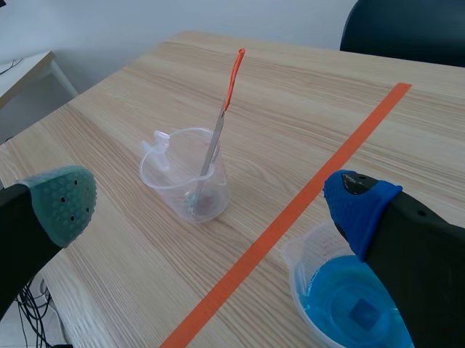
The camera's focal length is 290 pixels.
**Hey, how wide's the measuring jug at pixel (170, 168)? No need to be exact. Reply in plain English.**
The measuring jug at pixel (170, 168) measures 9 cm across.

